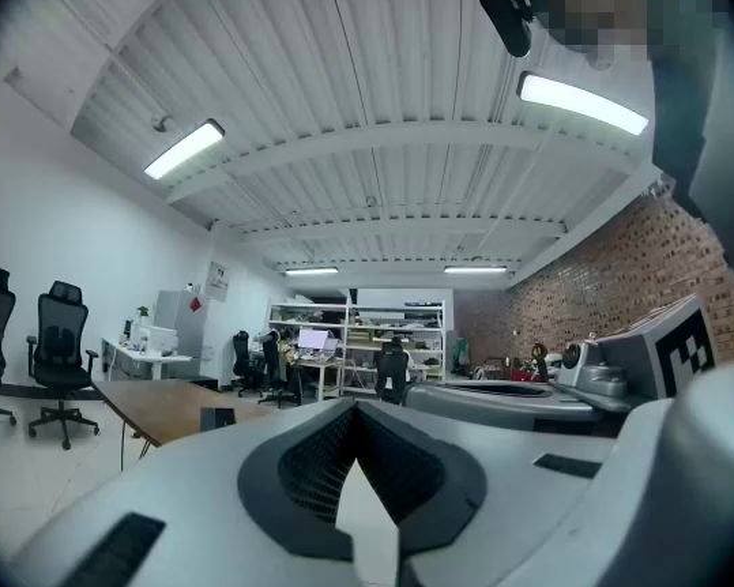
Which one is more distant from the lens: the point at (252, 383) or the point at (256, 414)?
point at (252, 383)
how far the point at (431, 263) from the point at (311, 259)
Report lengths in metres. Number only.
2.50
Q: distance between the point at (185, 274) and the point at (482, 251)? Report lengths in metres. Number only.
4.93
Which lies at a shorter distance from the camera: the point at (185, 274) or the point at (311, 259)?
point at (185, 274)
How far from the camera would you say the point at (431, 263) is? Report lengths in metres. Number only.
4.10
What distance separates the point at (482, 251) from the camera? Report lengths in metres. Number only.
3.51
